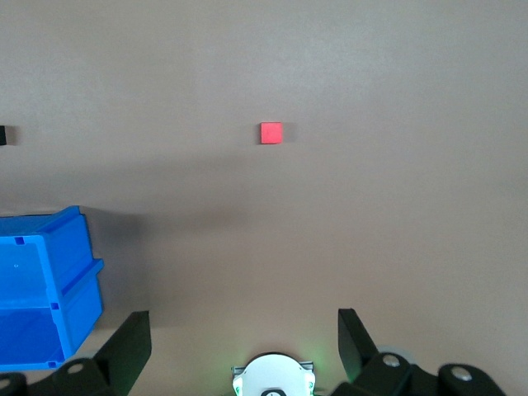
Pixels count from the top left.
I'm curious how wide the bright red matte cube is.
approx. 0.036 m
Give an estimate of the distance between the blue bin at column 50, row 296 and the bright red matte cube at column 270, row 129.
approx. 0.447 m
